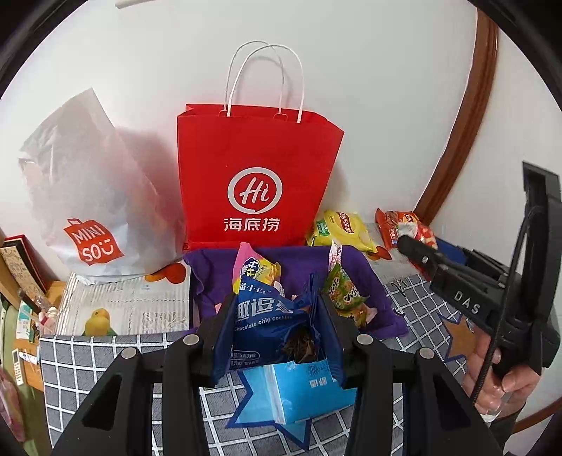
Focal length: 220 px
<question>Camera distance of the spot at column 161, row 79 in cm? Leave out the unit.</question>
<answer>22.8</answer>
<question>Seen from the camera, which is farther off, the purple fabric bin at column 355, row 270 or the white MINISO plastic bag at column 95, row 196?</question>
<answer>purple fabric bin</answer>
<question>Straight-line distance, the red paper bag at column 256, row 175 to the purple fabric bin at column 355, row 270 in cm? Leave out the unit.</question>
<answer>26.9</answer>
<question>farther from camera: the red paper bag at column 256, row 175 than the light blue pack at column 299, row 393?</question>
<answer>Yes</answer>
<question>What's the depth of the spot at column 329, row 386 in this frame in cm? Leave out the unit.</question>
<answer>20.8</answer>
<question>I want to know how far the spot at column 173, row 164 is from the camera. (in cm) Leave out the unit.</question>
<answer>34.4</answer>
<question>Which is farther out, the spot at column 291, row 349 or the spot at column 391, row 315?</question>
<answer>spot at column 391, row 315</answer>
